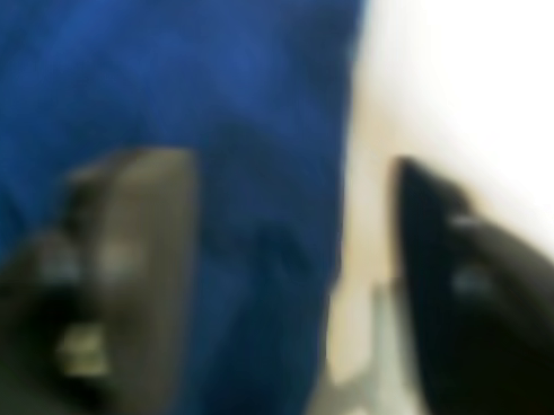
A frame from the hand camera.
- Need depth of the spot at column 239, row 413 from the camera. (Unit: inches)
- Around 10 in.
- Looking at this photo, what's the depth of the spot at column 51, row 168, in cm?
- Roughly 27 cm.
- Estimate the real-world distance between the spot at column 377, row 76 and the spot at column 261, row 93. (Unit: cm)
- The distance is about 4 cm.
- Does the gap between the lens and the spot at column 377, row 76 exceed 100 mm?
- yes
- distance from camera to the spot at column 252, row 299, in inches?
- Maybe 9 in.
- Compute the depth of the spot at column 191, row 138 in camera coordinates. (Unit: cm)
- About 24 cm from the camera.
